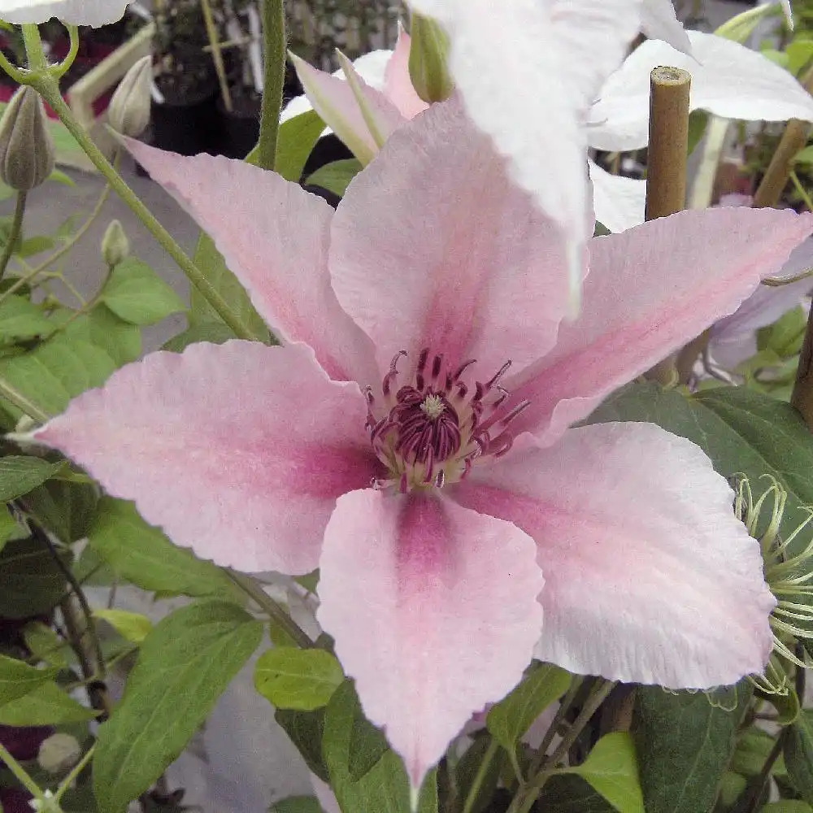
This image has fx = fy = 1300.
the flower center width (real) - 27 mm
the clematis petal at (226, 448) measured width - 38 mm
